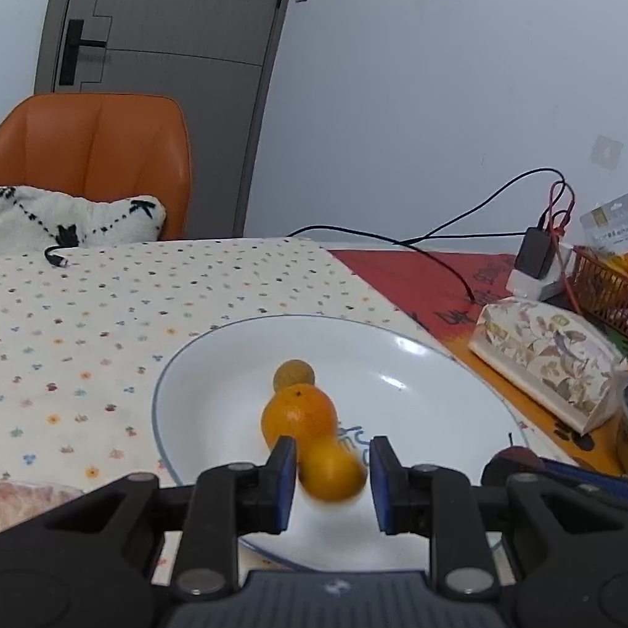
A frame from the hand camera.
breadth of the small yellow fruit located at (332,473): 2.0 cm
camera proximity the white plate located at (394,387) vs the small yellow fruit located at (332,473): the small yellow fruit
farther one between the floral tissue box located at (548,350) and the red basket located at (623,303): the red basket
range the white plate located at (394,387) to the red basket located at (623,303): 47.3 cm
